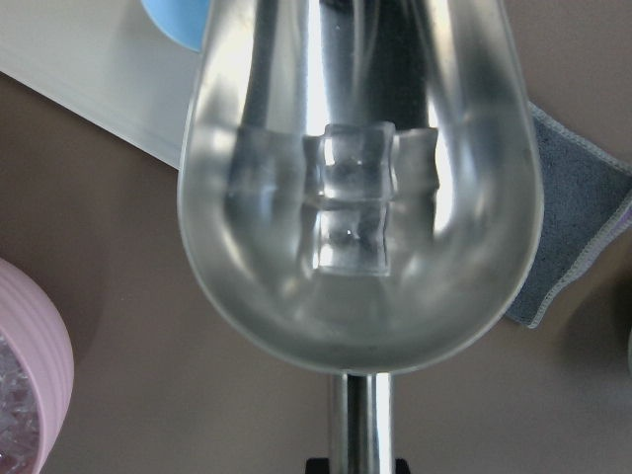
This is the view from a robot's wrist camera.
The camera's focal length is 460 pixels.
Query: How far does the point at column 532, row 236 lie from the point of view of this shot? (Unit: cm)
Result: 19.6 centimeters
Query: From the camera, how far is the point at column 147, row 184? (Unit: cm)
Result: 32.5 centimeters
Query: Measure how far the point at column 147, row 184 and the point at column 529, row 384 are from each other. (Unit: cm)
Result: 32.2 centimeters
